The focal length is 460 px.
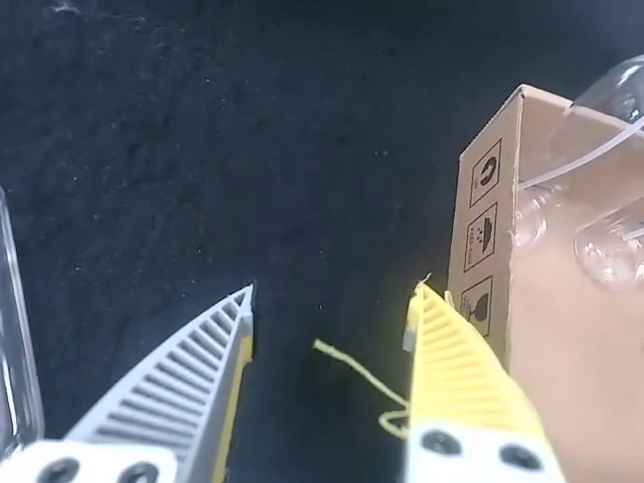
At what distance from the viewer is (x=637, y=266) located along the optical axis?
22.8 cm

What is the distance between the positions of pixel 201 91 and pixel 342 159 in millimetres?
75

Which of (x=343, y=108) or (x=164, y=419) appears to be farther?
(x=343, y=108)

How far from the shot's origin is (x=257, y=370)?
17.3cm

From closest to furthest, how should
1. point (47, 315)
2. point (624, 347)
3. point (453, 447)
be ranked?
point (453, 447)
point (47, 315)
point (624, 347)

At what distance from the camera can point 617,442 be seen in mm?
189

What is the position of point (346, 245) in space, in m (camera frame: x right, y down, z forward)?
(0.016, 0.004, 0.202)

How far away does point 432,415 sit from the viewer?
0.286ft

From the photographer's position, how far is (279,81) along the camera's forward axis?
0.233 meters

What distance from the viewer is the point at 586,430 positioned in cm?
18.9

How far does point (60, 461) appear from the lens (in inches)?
2.74

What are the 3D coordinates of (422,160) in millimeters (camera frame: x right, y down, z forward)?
(56, -38, 229)

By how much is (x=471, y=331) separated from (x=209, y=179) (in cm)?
13.2

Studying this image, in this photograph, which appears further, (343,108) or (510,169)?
(343,108)

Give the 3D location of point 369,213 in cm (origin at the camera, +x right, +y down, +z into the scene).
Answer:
(2.8, -1.0, 21.1)

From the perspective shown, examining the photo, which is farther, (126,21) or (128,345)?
(126,21)

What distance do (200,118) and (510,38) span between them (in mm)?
198

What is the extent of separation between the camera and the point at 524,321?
0.668ft

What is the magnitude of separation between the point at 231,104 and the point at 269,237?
0.072 metres

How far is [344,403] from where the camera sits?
174mm

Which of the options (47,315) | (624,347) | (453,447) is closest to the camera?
(453,447)

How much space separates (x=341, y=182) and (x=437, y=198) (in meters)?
0.048

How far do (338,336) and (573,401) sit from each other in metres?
0.104
